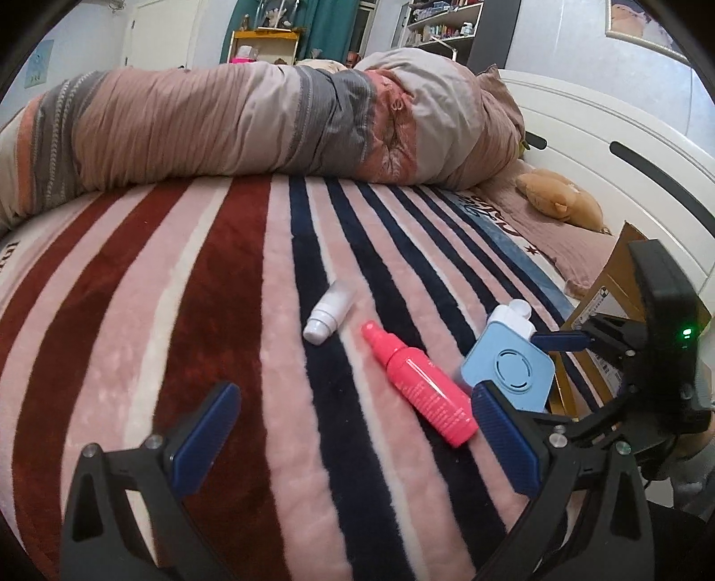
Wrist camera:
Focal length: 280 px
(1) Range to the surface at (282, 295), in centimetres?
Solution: It's roughly 24.1 cm from the lens.
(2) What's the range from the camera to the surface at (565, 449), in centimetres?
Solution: Estimated at 5.5 cm.
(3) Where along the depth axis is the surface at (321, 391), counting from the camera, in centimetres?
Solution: Depth: 17.8 cm.
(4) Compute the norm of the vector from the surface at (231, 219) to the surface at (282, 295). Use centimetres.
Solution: Somewhere around 16.4 cm.
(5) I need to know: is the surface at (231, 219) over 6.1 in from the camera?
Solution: yes
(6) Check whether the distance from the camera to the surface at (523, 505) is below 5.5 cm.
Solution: no
